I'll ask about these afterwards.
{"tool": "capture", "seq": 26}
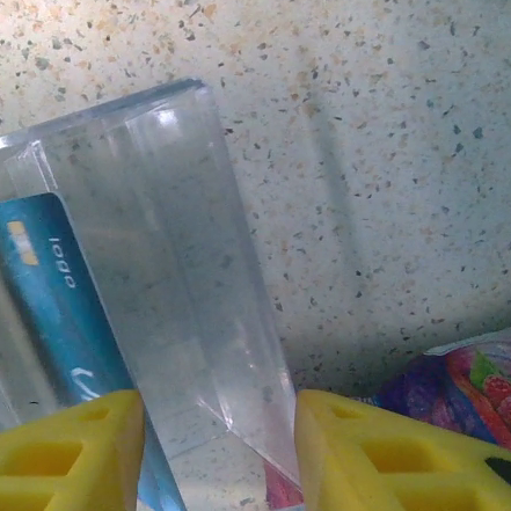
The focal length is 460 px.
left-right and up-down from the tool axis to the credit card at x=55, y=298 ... 0.035 metres to the left, 0.019 metres up
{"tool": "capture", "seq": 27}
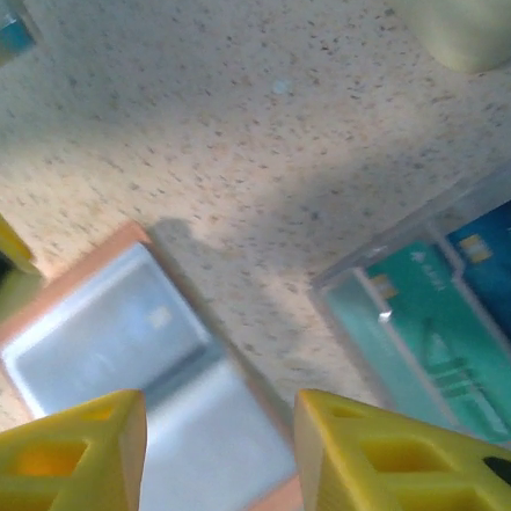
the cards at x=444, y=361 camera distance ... 0.189 metres
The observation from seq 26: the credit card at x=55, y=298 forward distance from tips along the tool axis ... 0.014 metres
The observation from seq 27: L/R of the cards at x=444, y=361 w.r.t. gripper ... right
